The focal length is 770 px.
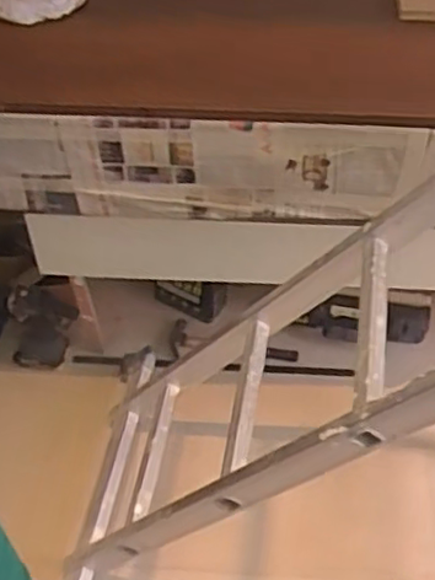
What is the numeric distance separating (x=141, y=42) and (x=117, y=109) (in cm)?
17.0

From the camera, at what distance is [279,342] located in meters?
1.780

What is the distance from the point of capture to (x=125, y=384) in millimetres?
1660

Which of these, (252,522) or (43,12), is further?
(252,522)

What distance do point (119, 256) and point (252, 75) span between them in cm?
43.9

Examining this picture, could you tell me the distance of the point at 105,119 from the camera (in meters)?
1.111

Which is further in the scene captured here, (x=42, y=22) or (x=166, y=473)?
(x=166, y=473)

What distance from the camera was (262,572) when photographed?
1.427 meters

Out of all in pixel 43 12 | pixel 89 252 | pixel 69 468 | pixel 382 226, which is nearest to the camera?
pixel 382 226

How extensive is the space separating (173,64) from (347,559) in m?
0.945

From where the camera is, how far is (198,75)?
1.136 m

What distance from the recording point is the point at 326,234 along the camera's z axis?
4.343 ft

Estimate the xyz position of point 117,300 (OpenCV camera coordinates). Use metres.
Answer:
(-0.240, 0.024, 1.871)

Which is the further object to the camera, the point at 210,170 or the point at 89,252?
the point at 89,252

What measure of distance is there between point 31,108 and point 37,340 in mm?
720

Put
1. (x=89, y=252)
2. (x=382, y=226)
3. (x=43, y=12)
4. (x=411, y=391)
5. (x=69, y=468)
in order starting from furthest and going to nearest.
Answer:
(x=69, y=468)
(x=89, y=252)
(x=43, y=12)
(x=382, y=226)
(x=411, y=391)

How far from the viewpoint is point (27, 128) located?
1130 millimetres

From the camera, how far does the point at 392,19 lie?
1214 millimetres

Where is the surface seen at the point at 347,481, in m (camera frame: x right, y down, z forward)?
(0.260, 0.380, 1.554)

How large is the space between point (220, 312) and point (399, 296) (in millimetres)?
408

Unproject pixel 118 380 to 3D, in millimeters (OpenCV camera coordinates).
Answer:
(-212, 193, 1679)

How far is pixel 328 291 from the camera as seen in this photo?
118.6 centimetres

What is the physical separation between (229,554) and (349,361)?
0.502m
